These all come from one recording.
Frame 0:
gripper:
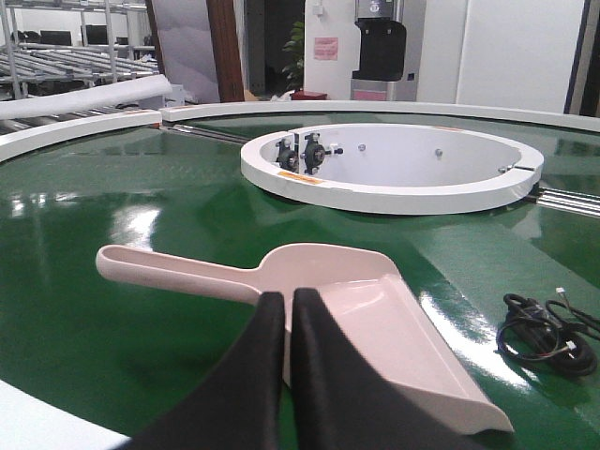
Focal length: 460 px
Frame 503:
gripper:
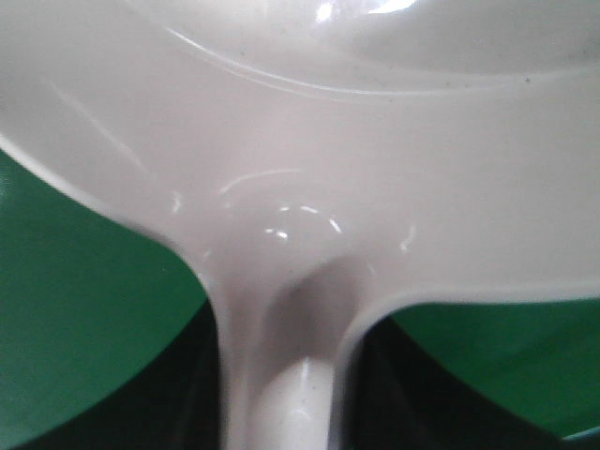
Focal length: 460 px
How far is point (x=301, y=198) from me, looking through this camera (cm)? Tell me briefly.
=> Close to 11.8 cm.
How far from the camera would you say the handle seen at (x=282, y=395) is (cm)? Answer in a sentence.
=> I'd estimate 10.5 cm.
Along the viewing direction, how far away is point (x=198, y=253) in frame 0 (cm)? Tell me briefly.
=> About 57.0 cm.
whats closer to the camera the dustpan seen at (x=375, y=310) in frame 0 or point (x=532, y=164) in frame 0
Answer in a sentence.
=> The dustpan seen at (x=375, y=310) in frame 0 is in front.
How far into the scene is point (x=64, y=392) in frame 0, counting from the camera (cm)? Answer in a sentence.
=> The camera is 34.3 cm from point (x=64, y=392) in frame 0.
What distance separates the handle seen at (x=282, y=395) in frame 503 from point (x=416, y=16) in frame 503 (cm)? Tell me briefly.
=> About 9.5 cm.
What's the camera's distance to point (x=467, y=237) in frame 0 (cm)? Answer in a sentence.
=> The camera is 61.9 cm from point (x=467, y=237) in frame 0.
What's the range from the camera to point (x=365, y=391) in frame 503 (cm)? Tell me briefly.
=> Roughly 7.3 cm.
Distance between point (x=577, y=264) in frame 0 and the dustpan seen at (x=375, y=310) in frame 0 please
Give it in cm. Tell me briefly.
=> About 28.2 cm apart.
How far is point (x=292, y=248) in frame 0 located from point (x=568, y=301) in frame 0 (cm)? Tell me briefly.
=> Estimated: 28.7 cm.
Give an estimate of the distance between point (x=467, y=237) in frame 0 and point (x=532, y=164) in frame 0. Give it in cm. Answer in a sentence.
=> I'd say 32.0 cm.
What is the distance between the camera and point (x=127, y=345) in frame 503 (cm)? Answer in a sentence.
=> That's 24.0 cm.
